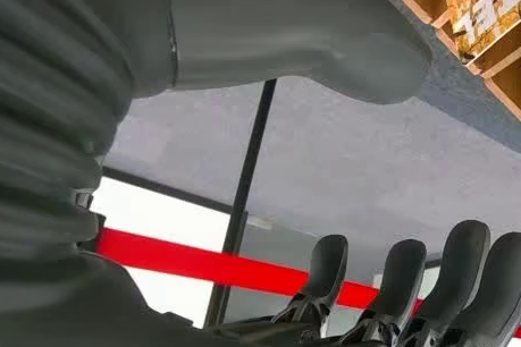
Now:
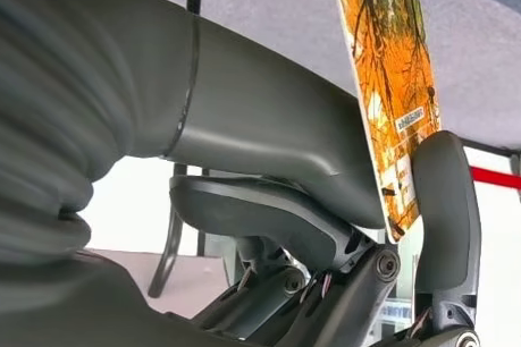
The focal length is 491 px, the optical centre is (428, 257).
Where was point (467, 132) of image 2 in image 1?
hidden
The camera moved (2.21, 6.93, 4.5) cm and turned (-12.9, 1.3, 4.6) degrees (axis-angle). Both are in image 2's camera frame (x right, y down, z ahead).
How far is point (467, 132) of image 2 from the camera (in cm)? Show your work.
Match in image 1: hidden, so can't triangulate
Depth by eye ≈ 342.2 cm
